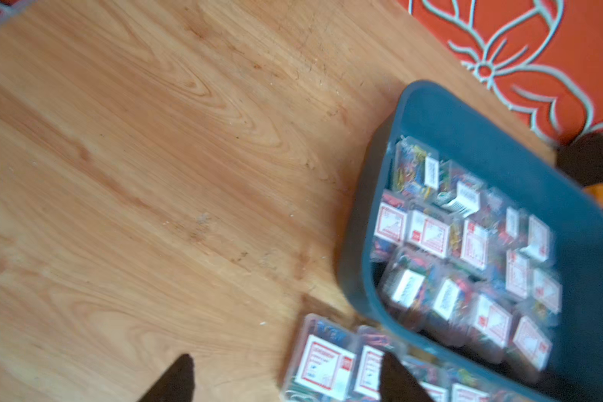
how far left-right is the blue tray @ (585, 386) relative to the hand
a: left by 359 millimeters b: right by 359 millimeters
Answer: b
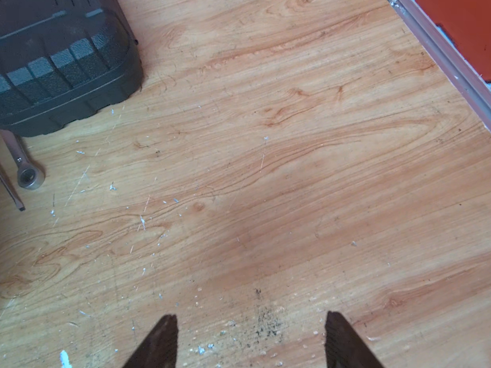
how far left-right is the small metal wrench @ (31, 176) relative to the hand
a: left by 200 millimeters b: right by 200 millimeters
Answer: a
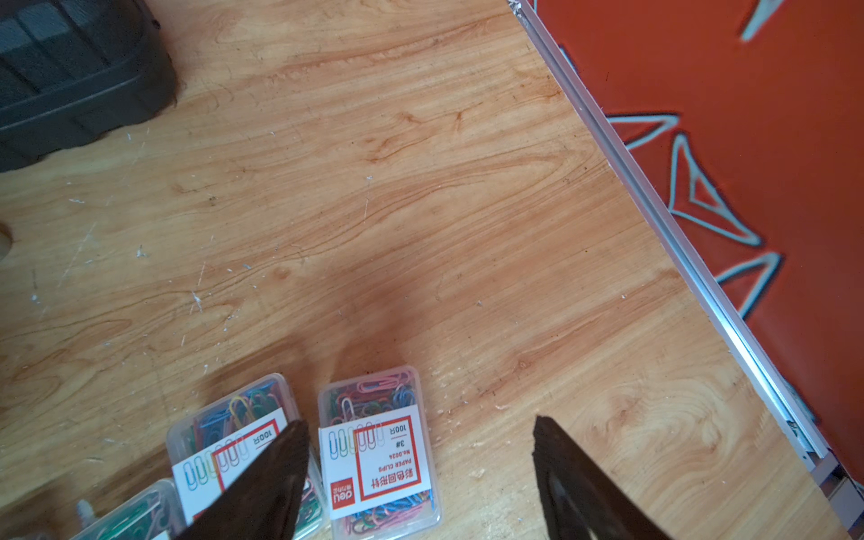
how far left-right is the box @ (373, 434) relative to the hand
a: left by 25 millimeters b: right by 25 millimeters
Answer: a
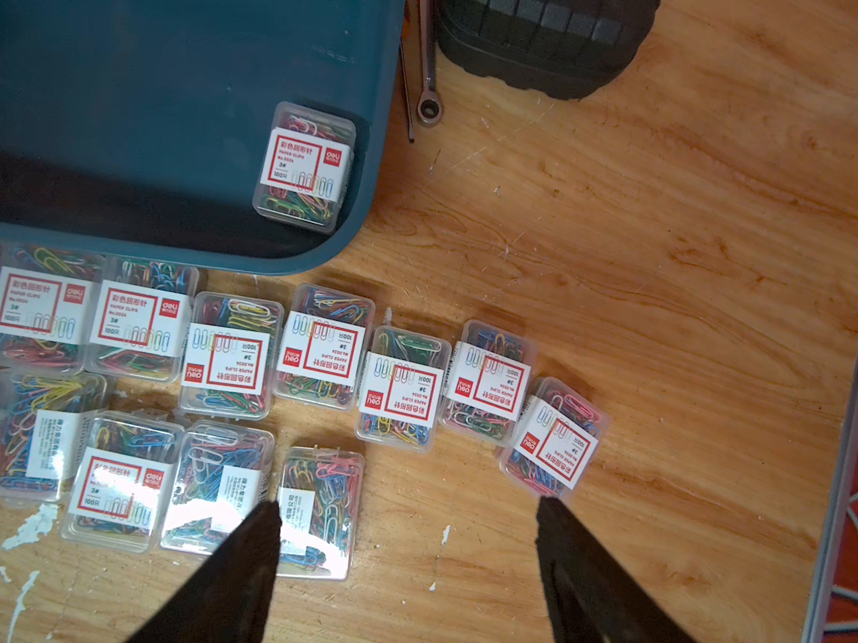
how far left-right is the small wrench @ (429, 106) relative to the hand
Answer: Right by 12 millimeters.
